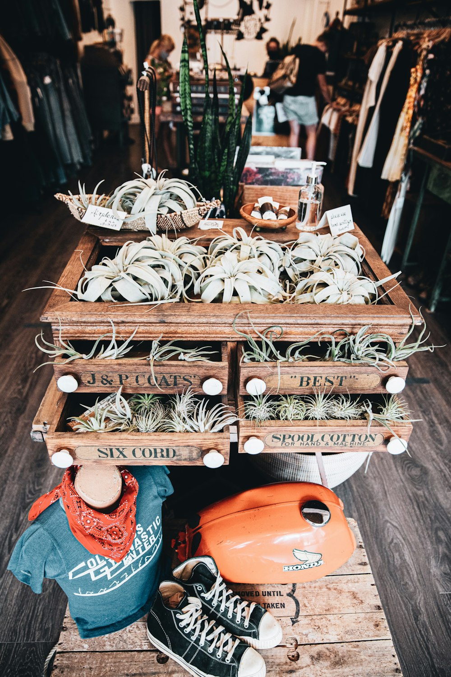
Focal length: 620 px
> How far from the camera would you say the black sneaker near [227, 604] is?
Close to 1.33m.
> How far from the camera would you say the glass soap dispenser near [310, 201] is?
Close to 1.51m.
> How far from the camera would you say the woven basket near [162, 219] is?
Close to 1.41m.
